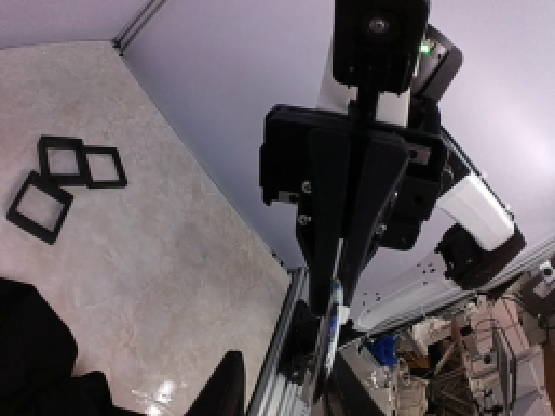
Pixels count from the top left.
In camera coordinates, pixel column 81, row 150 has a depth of 15 inches.
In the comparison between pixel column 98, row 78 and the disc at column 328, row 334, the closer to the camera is the disc at column 328, row 334.
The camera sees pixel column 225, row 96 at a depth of 25 inches.
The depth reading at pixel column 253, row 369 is 18 inches.
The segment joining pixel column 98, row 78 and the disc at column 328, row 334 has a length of 24 inches.
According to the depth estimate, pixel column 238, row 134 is 26 inches from the camera.
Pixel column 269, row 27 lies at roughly 21 inches from the camera.
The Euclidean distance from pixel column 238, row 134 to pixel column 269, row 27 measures 10 inches.
